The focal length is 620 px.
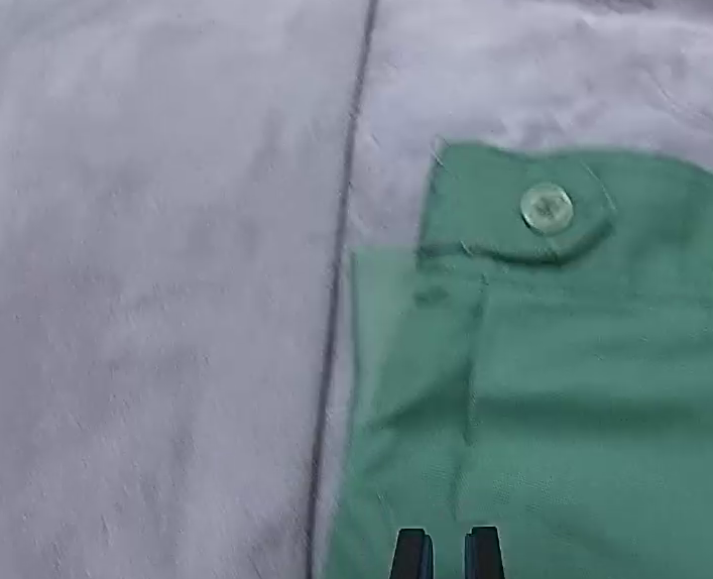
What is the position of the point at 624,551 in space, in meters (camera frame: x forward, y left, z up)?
(0.152, -0.075, -0.073)

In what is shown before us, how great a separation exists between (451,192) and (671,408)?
3.77 inches

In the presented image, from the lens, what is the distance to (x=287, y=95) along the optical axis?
0.250 meters

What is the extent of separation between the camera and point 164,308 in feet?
0.704

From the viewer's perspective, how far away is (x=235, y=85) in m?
0.254

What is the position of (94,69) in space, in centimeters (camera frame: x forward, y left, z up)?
(27.0, 12.8, 10.9)

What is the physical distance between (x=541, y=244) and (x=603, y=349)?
3.7 centimetres

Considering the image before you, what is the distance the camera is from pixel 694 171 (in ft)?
0.625

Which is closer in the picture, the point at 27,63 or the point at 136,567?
the point at 136,567

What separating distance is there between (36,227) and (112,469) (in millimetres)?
108

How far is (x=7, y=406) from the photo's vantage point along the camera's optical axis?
20.5cm

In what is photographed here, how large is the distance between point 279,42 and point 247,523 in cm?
20.0

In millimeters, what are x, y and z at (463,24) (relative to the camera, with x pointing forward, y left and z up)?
(272, -46, 126)

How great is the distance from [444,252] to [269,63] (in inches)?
5.13

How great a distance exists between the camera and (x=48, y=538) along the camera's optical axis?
184 mm

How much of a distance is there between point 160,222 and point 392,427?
0.399ft

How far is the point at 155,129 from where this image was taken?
0.247 meters

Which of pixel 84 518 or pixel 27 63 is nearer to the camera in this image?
pixel 84 518

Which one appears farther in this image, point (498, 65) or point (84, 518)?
point (498, 65)

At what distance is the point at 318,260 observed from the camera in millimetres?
217

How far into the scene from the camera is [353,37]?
0.864 feet
